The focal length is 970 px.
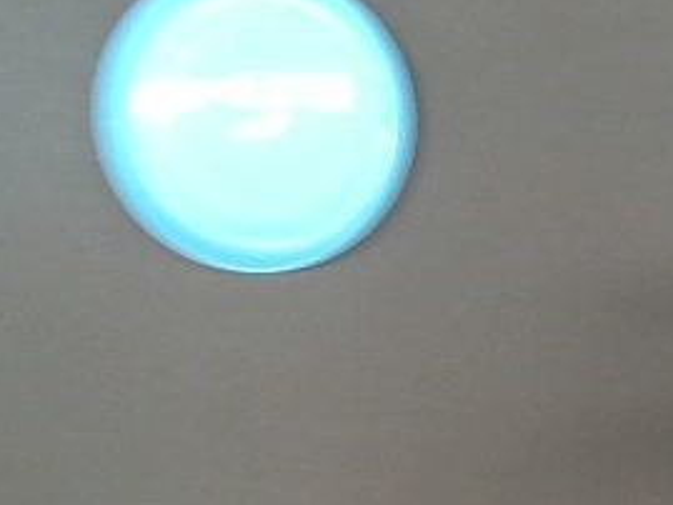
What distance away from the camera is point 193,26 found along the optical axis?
625mm

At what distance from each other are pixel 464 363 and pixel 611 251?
0.121 meters

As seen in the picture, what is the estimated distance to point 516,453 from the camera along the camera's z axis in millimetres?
630

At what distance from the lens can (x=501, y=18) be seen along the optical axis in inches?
24.01

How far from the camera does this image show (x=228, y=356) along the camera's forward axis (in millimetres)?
648

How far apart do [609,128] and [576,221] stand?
0.202 ft

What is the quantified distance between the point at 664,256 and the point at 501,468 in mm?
177

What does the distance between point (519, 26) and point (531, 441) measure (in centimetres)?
26.6

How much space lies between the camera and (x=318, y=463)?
64.7 centimetres

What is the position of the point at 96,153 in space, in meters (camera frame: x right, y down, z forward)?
(-0.145, -0.059, 0.649)

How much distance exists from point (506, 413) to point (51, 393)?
0.297 metres

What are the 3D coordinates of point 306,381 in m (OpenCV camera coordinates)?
(-0.018, 0.085, 0.643)

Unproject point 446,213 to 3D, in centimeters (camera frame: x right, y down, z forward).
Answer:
(7.2, -2.4, 62.3)

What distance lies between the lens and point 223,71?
62.5cm

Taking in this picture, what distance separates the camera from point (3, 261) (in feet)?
2.170

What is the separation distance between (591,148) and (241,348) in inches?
10.22

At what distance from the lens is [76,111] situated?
648 mm

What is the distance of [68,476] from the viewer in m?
0.669
